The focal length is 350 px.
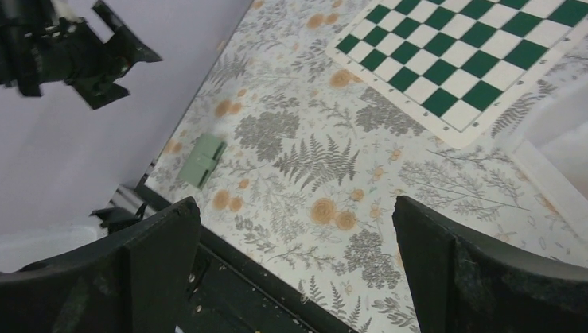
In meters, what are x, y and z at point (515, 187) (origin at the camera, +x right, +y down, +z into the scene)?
(0.248, 0.023, 0.381)

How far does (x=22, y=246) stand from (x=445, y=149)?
558mm

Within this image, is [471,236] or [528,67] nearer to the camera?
[471,236]

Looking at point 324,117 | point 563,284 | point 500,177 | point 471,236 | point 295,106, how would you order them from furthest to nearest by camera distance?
point 295,106 → point 324,117 → point 500,177 → point 471,236 → point 563,284

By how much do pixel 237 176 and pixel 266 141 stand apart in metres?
0.082

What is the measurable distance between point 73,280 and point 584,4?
58.2 cm

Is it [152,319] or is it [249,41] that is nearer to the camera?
[152,319]

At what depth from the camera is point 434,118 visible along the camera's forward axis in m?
0.465

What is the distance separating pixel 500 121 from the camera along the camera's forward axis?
1.370 feet

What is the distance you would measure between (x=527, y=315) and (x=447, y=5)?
58.2 centimetres

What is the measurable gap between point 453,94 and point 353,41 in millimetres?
220

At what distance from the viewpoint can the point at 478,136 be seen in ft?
1.392

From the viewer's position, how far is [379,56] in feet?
1.850

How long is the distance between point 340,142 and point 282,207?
0.137m

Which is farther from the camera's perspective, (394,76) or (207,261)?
(207,261)

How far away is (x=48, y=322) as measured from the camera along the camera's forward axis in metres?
0.062

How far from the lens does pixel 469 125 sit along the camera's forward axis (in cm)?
43.6

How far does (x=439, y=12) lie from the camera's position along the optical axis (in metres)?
0.534

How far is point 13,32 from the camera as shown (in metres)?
0.378

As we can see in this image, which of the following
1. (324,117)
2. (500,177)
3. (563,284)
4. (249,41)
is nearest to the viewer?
(563,284)

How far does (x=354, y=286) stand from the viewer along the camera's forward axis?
43.4cm

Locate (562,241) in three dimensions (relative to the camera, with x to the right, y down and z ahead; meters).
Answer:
(0.270, 0.075, 0.339)

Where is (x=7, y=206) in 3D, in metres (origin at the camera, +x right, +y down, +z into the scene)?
(-0.576, 0.080, 0.692)
